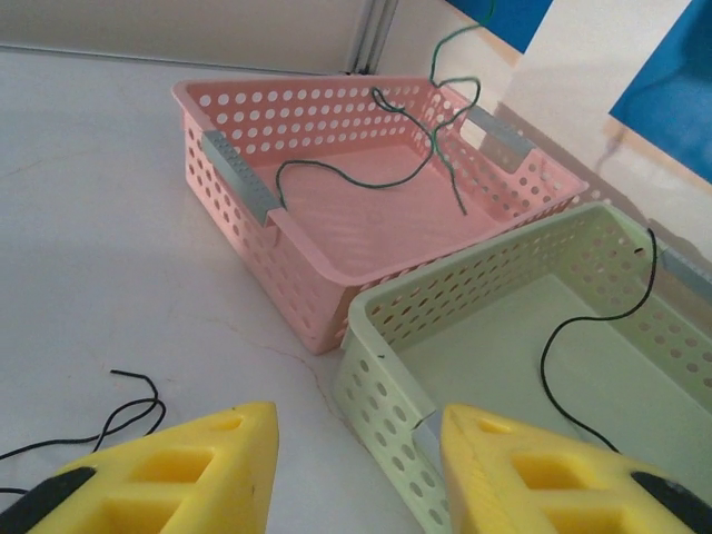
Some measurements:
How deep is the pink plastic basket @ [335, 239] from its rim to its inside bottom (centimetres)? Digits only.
8

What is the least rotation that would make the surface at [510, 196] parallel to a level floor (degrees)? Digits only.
84

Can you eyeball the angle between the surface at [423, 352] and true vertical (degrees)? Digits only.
89

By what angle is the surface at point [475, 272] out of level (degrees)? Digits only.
86

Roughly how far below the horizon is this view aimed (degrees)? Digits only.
42

